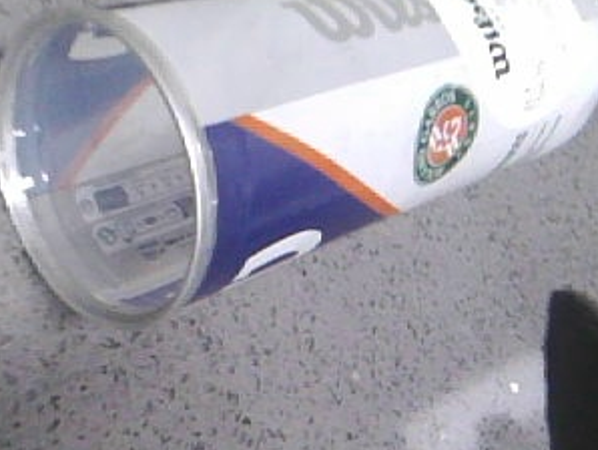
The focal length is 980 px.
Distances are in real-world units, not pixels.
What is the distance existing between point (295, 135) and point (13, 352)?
0.281 ft

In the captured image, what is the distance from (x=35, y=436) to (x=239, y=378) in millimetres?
63

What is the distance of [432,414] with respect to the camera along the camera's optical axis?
318 millimetres

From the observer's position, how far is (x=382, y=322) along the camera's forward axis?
31.8cm

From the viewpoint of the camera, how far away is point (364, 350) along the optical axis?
0.309 meters

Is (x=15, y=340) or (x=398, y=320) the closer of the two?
(x=15, y=340)

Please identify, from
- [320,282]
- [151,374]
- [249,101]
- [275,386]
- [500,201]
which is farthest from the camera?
[500,201]

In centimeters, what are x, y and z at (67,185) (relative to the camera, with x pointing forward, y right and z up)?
(25.9, -6.2, 1.0)

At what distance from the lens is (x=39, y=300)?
9.62 inches

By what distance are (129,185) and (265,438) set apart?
7.9cm

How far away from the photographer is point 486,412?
33.4 centimetres

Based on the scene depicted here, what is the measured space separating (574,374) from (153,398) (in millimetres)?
165

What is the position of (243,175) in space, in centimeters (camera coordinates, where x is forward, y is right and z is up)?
(20.9, -1.2, 1.0)

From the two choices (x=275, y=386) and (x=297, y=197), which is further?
(x=275, y=386)

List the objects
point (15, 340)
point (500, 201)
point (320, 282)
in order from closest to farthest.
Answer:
point (15, 340), point (320, 282), point (500, 201)

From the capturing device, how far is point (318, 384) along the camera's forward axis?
0.958 ft

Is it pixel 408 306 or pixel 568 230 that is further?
pixel 568 230

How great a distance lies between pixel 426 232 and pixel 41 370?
6.11 inches

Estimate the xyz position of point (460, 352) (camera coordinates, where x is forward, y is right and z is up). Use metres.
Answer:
(0.337, 0.054, -0.042)

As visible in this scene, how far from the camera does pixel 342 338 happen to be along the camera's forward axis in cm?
30.5

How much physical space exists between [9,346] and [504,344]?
0.603 feet

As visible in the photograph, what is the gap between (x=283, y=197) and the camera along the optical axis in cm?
22.1

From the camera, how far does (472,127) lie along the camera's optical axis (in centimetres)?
27.5
